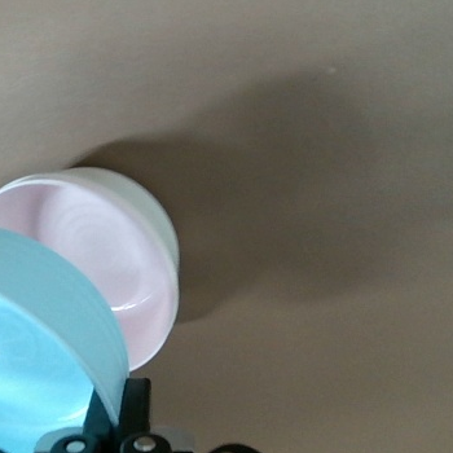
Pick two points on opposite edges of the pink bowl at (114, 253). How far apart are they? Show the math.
True size: about 10.2 cm
Opposite edges: (26, 176), (177, 314)
Size in the image = sqrt((177 - 26)^2 + (314 - 176)^2) = 205 px
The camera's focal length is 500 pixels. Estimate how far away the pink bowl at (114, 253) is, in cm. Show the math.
Distance from the camera = focal length * true size / size in the image = 500 * 10.2 / 205 = 24.9 cm
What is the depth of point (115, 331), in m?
0.153
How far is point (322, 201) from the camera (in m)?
0.259
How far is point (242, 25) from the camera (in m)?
0.236
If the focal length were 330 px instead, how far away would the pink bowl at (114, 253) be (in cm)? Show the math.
Distance from the camera = focal length * true size / size in the image = 330 * 10.2 / 205 = 16.4 cm
